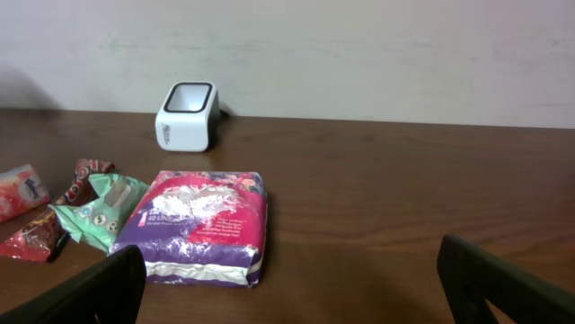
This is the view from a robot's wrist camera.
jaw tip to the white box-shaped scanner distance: 0.419 meters
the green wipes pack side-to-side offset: Left 0.194 meters
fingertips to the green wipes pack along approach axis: 0.165 meters
